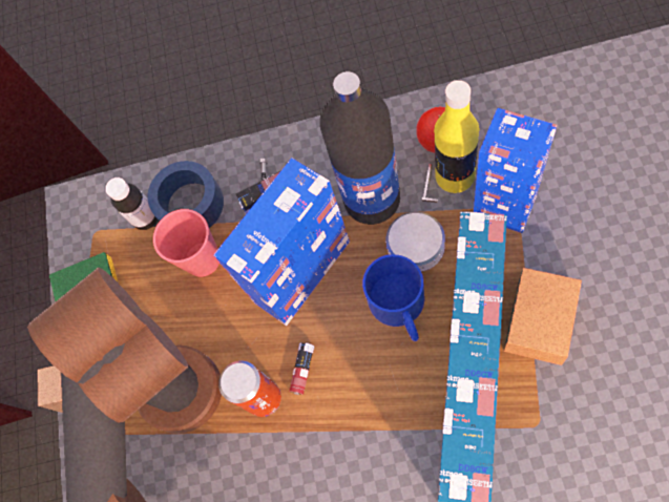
Query: How far is the bottle near (361,150) located from pixel (366,309)? Measure in centimeters. Roughly is fine. Don't use digits.
Result: twenty-seven centimetres
Query: how far apart the can near (417,238) and pixel (507,104)
Measure in centimeters. Roughly is fine. Don't use digits.
Result: twenty-eight centimetres
Query: Give me the depth of pixel (132,314). Measure in centimeters. Roughly is fine. Don't use digits.
Result: eighty centimetres
Query: Distance, pixel (132,314) to pixel (455,196)? Measure in centimeters. Roughly is fine. Don't use digits.
Result: fifty-two centimetres
Query: Tell me the distance from the viewpoint to the can near (417,238). Measure in centimeters. Roughly is fine. Don't use digits.
Result: one hundred two centimetres
Query: Which is farther out, the bottle near (361,150) or pixel (507,104)?
Result: pixel (507,104)
Query: Check: pixel (455,196) nearer than 60 centimetres to camera? Return a boolean.
Result: false
Query: Who's farther from the camera here, pixel (270,304) or pixel (641,107)?
Result: pixel (641,107)
